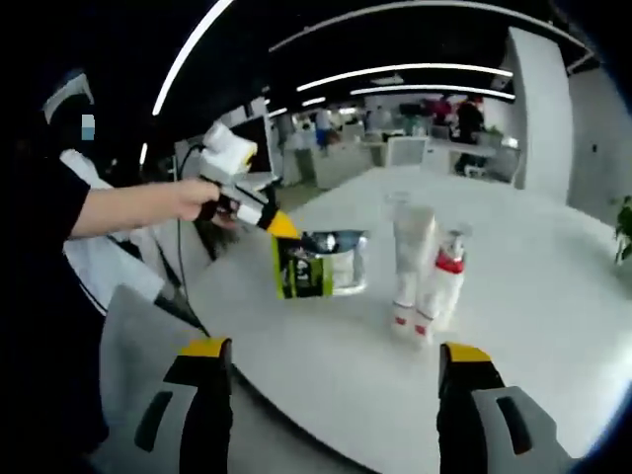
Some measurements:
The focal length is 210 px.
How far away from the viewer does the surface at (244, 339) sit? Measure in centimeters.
I'd say 31.7 centimeters.

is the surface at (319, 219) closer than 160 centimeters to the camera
yes

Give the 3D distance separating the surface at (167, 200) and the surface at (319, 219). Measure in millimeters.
Around 496 millimeters.

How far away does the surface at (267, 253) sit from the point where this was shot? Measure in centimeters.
It's 54.3 centimeters away.

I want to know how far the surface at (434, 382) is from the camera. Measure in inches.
The depth is 8.1 inches.

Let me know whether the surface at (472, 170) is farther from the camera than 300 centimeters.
no

